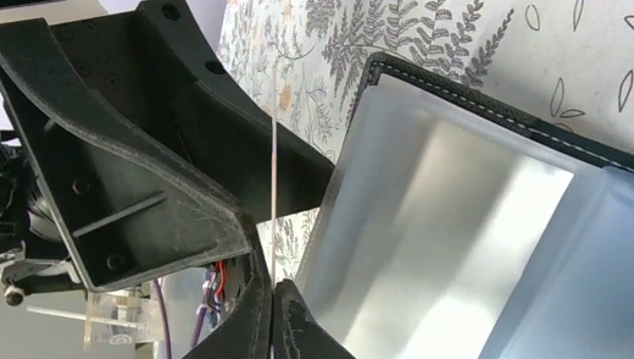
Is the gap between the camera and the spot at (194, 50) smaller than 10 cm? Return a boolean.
False

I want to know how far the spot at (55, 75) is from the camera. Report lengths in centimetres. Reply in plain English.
From the viewpoint of this photo, the spot at (55, 75) is 17.0 cm away.

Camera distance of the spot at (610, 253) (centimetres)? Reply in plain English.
The spot at (610, 253) lies at roughly 12.9 cm from the camera.

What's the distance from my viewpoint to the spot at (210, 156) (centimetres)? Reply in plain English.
The distance between the lens and the spot at (210, 156) is 19.7 cm.

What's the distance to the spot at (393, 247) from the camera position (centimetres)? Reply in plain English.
Along the camera's viewing axis, the spot at (393, 247) is 17.3 cm out.

